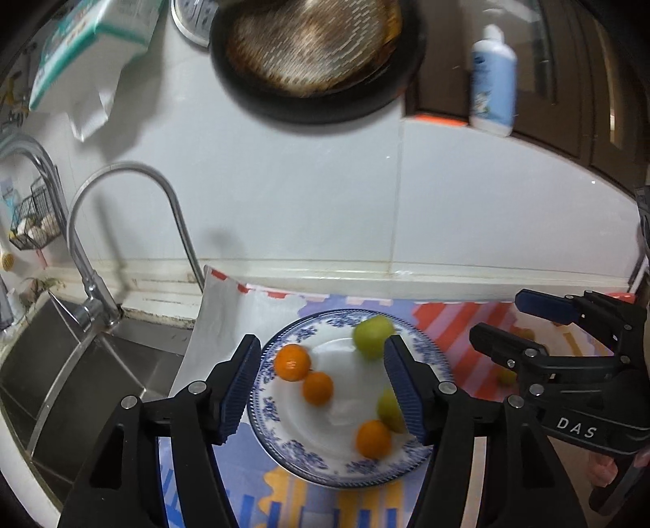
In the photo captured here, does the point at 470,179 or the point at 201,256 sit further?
the point at 201,256

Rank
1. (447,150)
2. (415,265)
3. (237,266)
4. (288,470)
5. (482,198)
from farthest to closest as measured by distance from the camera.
(237,266) > (415,265) > (482,198) > (447,150) > (288,470)

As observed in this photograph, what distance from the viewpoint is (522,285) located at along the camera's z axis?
304 mm

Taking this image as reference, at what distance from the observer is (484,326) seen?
0.405ft

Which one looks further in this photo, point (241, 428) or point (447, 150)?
point (447, 150)

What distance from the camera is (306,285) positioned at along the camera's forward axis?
0.35 m

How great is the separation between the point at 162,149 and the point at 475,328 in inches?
15.41

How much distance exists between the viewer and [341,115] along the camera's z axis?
0.21m

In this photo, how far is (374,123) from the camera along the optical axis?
8.91 inches

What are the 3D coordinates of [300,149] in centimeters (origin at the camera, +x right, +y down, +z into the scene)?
(-2.4, -14.2, 25.3)

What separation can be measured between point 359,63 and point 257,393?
33.1 cm

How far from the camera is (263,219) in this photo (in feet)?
1.02

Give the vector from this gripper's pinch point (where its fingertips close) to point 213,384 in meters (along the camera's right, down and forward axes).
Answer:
(-0.038, 0.004, -0.053)

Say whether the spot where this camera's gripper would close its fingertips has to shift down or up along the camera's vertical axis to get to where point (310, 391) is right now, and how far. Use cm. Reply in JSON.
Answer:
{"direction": "down", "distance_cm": 7.5}

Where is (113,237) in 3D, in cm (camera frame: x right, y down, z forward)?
(-40.3, -7.5, 35.5)

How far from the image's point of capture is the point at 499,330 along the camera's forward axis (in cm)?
11.4

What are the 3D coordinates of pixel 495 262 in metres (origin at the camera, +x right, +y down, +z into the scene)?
(0.257, -0.021, 0.306)

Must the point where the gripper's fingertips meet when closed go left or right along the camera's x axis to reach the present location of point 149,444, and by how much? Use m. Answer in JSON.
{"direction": "left", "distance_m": 0.053}

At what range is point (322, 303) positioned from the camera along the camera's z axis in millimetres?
336

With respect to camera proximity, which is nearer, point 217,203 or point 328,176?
point 328,176

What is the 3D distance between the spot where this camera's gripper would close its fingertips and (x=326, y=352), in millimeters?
162

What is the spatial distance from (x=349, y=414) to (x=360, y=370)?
0.181 feet

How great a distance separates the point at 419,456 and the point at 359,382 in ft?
0.34

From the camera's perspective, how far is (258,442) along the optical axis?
7.29 inches

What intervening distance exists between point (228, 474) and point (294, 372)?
0.13 meters

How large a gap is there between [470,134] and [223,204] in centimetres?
31.9

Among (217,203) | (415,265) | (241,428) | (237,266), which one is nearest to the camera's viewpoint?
(241,428)
